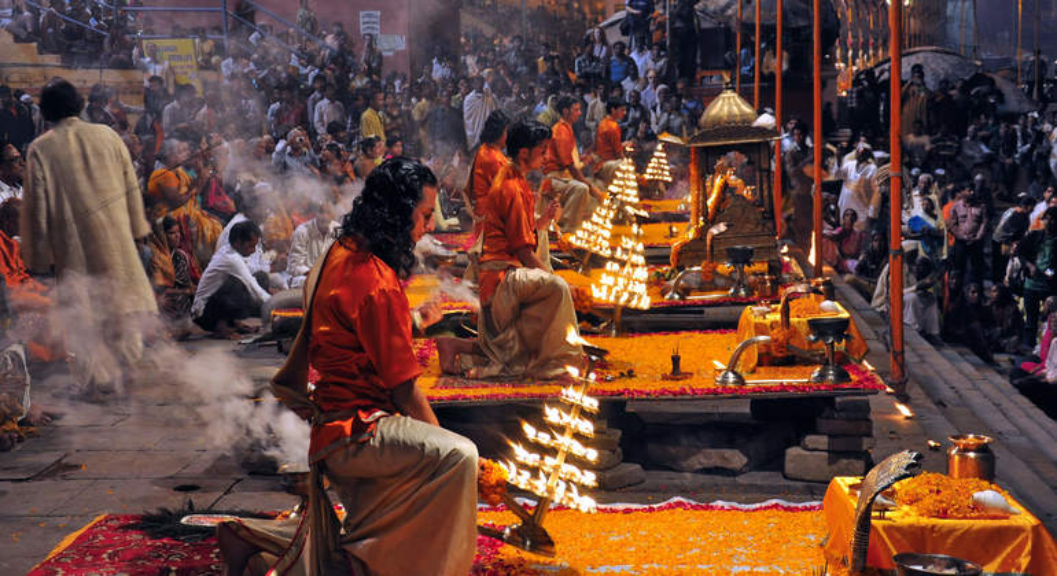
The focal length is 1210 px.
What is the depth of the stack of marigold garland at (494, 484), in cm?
523.8
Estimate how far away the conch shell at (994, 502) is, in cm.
505.9
